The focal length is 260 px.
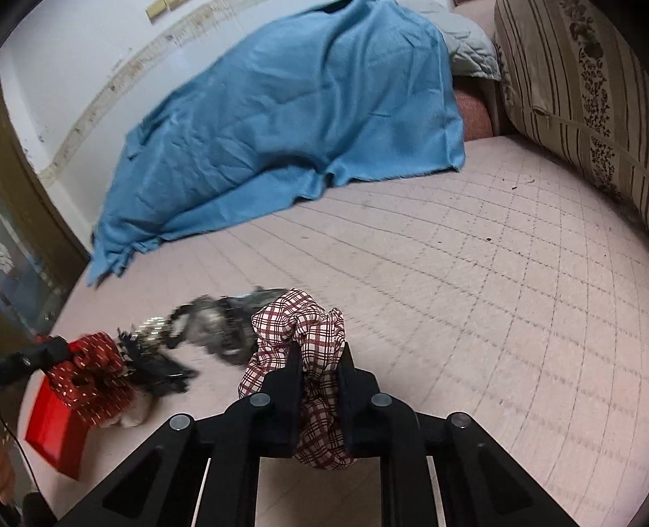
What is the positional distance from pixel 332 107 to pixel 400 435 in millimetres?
447

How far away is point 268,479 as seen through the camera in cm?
12.9

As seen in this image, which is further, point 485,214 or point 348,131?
point 348,131

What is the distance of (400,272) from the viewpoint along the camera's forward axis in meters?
0.23

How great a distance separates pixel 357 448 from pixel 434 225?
245 mm

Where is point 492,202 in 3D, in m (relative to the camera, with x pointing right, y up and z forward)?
(0.196, 0.074, 0.255)

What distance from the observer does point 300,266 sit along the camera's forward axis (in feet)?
0.94

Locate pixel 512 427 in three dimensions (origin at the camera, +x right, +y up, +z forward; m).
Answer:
(0.114, -0.094, 0.102)

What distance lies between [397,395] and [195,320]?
0.16 metres

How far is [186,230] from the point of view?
49.8cm

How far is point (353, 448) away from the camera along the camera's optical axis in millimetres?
59

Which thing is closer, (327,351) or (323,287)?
(327,351)

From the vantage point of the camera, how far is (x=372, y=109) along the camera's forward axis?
0.39 meters

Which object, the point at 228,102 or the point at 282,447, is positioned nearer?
the point at 282,447

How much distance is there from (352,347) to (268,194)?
341mm

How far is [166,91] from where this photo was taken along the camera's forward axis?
1.984 feet

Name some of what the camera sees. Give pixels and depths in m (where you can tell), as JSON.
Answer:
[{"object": "red box", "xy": [47, 429]}, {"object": "red-and-white plaid scrunchie", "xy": [294, 322], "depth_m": 0.112}]

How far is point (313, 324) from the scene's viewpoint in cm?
11.1
